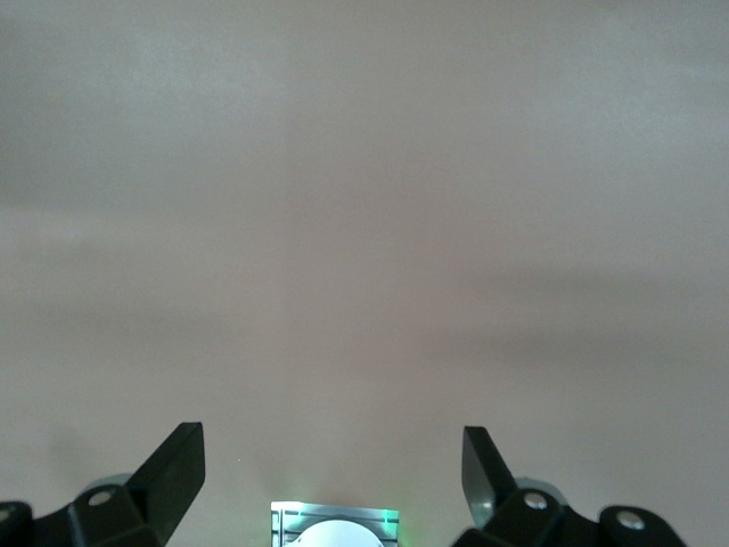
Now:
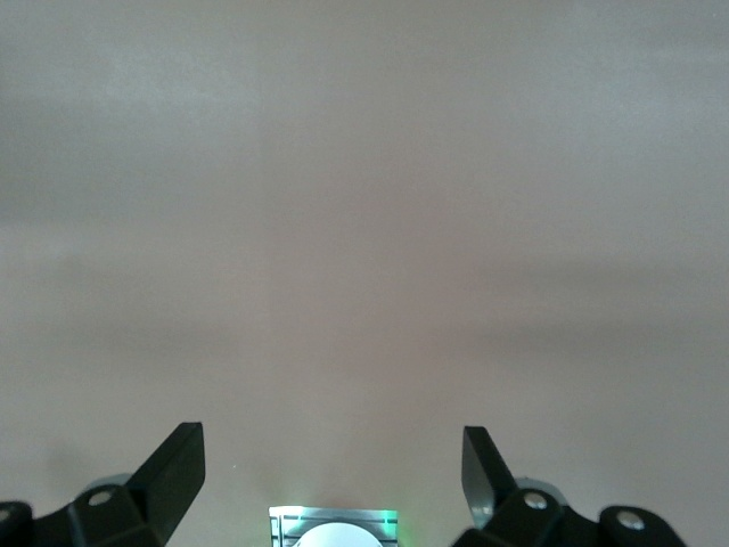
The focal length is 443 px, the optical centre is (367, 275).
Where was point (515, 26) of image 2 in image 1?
[548, 34]
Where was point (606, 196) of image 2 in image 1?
[627, 208]
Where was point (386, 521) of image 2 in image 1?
[387, 520]
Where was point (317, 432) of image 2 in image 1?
[324, 429]
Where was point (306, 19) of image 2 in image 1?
[341, 15]
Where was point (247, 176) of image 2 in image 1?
[271, 169]
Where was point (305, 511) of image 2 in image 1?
[307, 507]
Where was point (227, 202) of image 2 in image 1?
[248, 194]
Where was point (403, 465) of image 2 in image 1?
[409, 466]
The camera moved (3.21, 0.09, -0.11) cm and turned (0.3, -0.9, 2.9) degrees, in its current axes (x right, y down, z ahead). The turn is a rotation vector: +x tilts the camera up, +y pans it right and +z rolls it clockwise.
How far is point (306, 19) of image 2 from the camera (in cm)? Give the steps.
Match in image 1: (341, 15)
Lens distortion: small
Without the rotation = (341, 15) rotated by (-0.3, 0.9, -2.9) degrees = (335, 20)
Parallax in x = 335 - 306 = 29 px
Pixels from centre = 335 - 367 = -32 px
Depth = (focal length × move right - pixels from centre × move ahead) / parallax = (443 × 3.21 - (-32) × (-0.11)) / 29 = (1422.03 - 3.52) / 29 = 1418.51 / 29 = 48.9 cm
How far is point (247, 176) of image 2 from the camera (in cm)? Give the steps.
Match in image 1: (271, 169)
Lens distortion: small
Without the rotation = (271, 169) rotated by (-0.3, 0.9, -2.9) degrees = (273, 177)
Parallax in x = 273 - 247 = 26 px
Pixels from centre = 273 - 367 = -94 px
Depth = (focal length × move right - pixels from centre × move ahead) / parallax = (443 × 3.21 - (-94) × (-0.11)) / 26 = (1422.03 - 10.34) / 26 = 1411.69 / 26 = 54.3 cm
